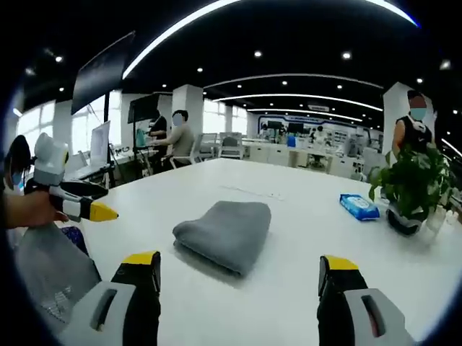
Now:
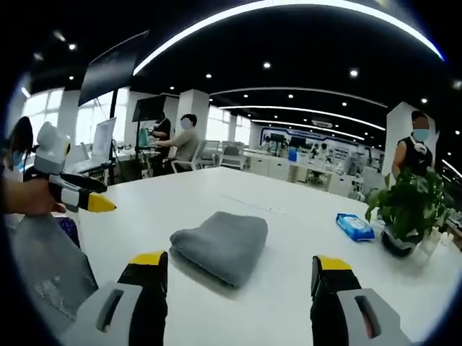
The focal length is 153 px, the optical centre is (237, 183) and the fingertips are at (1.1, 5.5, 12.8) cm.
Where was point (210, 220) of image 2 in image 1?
[212, 210]
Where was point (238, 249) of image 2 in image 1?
[240, 238]
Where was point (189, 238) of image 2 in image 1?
[191, 230]
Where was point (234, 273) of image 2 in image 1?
[237, 262]
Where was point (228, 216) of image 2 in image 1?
[230, 205]
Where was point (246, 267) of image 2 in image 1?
[250, 255]
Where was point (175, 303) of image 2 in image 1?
[179, 295]
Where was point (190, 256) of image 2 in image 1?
[194, 248]
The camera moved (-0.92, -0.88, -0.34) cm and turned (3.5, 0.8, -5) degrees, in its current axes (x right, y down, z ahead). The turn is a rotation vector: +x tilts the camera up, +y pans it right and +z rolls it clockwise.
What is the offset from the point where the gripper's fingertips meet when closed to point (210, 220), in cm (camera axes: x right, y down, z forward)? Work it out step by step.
Same point in image 1: (212, 210)
Lens distortion: small
Without the rotation = (212, 210) rotated by (-3.5, -0.8, 5) degrees = (207, 217)
Shift in x = 207 - 210 = -3 px, too small to triangulate
Estimated depth ≈ 36.4 cm
Right of the camera ≈ -6.6 cm
Down from the camera ≈ 9.0 cm
From the fingertips = (right, down, depth) - fingertips = (-6.6, 9.0, 36.4) - (1.1, 5.5, 12.8) = (-7.7, 3.5, 23.6) cm
Between the fingers? no
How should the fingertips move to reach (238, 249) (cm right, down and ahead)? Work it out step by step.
Same point in image 1: (240, 238)
Lens distortion: small
Without the rotation = (240, 238) rotated by (-3.5, -0.8, 5) degrees = (233, 249)
Shift in x = 233 - 238 = -5 px, too small to triangulate
Estimated depth ≈ 26.6 cm
Right of the camera ≈ 0.2 cm
Down from the camera ≈ 12.3 cm
From the fingertips = (right, down, depth) - fingertips = (0.2, 12.3, 26.6) - (1.1, 5.5, 12.8) = (-0.9, 6.8, 13.8) cm
Between the fingers? no
